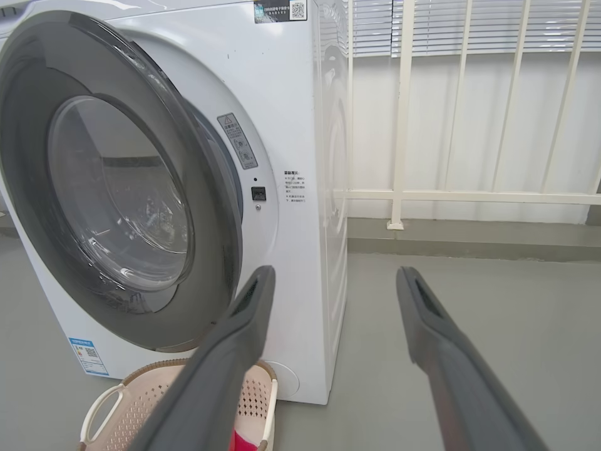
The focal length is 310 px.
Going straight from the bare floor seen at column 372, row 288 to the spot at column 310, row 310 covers 56.9 centimetres.
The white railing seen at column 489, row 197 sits 124.2 centimetres from the camera.
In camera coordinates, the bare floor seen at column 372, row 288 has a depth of 103.5 centimetres.
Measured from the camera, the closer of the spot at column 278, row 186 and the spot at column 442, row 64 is the spot at column 278, row 186.
